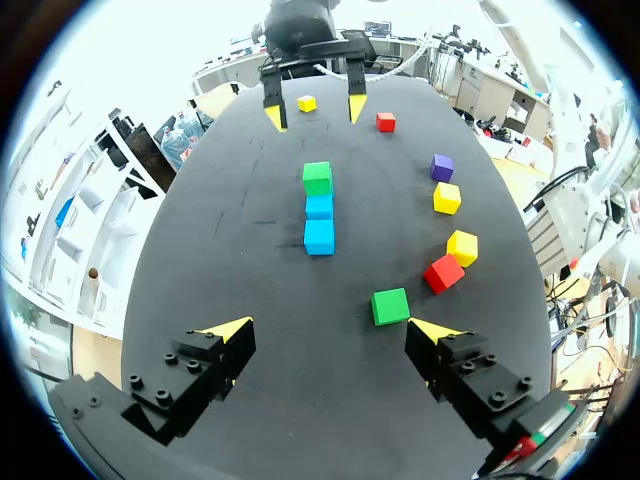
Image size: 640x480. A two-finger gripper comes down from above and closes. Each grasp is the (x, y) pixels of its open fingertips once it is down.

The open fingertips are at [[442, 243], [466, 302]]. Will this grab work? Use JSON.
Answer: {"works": false, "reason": "slips"}

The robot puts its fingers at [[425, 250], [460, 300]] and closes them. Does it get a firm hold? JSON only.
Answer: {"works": true}

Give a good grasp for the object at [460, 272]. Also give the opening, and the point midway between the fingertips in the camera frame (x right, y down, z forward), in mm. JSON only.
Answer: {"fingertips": [[426, 248], [449, 309]], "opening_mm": 78, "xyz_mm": [123, 38, 213]}

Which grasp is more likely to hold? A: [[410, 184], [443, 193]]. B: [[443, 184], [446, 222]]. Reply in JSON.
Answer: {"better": "B", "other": "finger_hits_object"}

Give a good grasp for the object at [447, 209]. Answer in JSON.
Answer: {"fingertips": [[428, 208], [462, 205]]}

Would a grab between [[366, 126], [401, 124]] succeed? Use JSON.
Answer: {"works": true}

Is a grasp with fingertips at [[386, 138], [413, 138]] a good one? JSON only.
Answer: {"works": false, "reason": "misses"}

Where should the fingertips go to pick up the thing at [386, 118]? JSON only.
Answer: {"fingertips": [[371, 125], [397, 125]]}

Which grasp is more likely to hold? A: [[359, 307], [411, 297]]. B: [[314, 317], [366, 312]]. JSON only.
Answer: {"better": "A", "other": "misses"}

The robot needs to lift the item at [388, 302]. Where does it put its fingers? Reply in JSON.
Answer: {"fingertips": [[362, 314], [412, 305]]}

